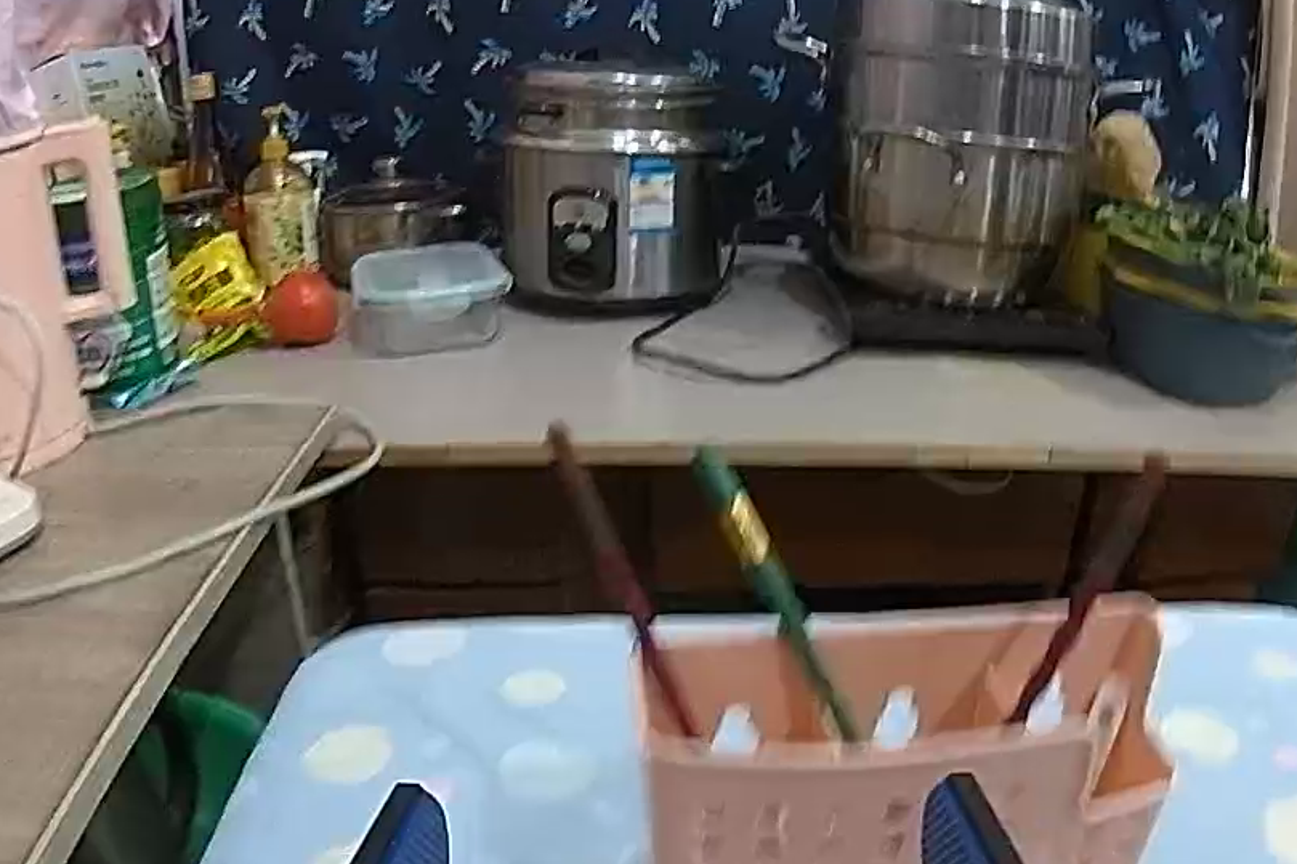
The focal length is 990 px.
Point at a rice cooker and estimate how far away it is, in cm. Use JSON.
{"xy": [616, 183], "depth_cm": 93.3}
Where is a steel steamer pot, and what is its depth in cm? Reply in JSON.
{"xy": [965, 135], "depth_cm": 84.0}
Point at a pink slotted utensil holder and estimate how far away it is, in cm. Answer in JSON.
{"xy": [887, 810], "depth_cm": 28.4}
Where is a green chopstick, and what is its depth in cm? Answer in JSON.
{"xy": [773, 592], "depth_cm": 31.5}
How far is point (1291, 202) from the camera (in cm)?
107.5
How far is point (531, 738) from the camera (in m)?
0.49
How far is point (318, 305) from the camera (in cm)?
92.6
